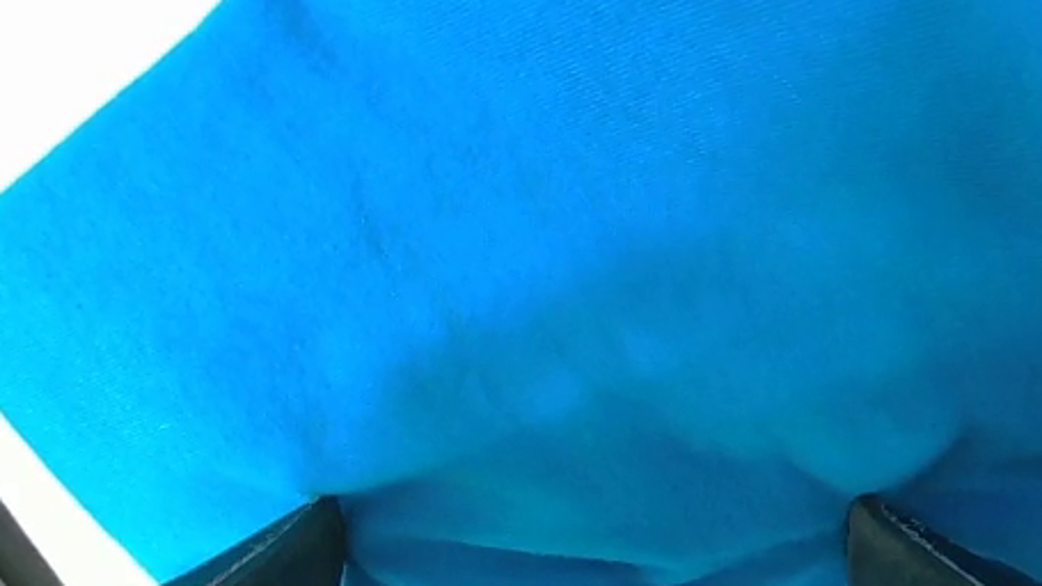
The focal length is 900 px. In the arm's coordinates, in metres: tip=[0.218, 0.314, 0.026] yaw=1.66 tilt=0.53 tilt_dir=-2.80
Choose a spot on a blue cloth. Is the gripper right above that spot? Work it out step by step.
Blue cloth: at (591, 216)
Spot straight below the gripper: (593, 527)
Error right in the image ≈ 0.003 m
Error up in the image ≈ 0.053 m
Image right, in the arm's axes = (cos(yaw), sin(yaw)) = (cos(1.66), sin(1.66)) = (-0.089, 0.996)
Image up, in the arm's axes = (-sin(yaw), cos(yaw)) = (-0.996, -0.089)
Move = error right * image right + error up * image up = 0.003 * (-0.089, 0.996) + 0.053 * (-0.996, -0.089) = (-0.053, -0.002) m
Goal = tip + move = (0.218, 0.314) + (-0.053, -0.002) = (0.165, 0.312) m
Length of the move = sqrt((-0.053)^2 + (-0.002)^2) = 0.053 m
Lined up (within 0.02 m)? 0.053 >= 0.02, so no
